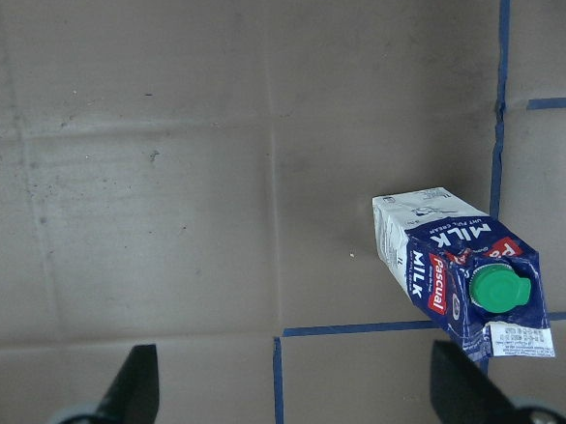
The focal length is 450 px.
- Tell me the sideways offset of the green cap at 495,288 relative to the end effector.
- right 5.5 in
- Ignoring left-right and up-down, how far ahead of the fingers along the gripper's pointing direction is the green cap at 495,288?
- about 5.1 in
